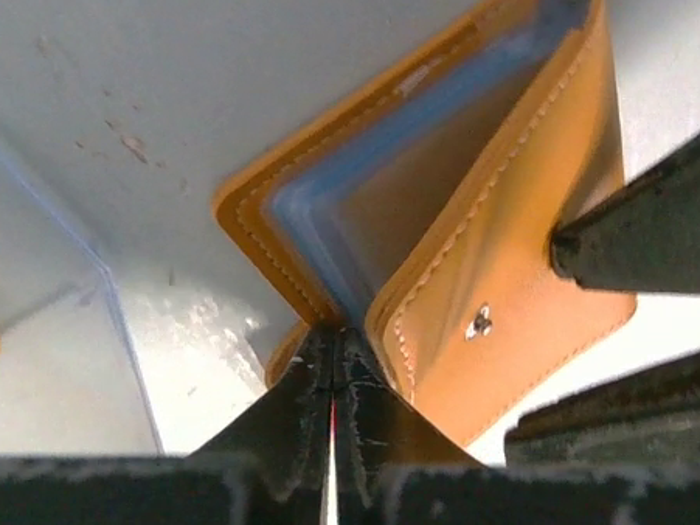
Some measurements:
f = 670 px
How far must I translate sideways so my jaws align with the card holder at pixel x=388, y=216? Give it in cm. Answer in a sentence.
The lateral shift required before the jaws line up with the card holder at pixel x=388, y=216 is 1.1 centimetres to the right.
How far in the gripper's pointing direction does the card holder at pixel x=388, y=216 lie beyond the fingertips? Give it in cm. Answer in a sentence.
Only counting the approach direction, the card holder at pixel x=388, y=216 is forward of the fingertip plane by 0.8 centimetres.
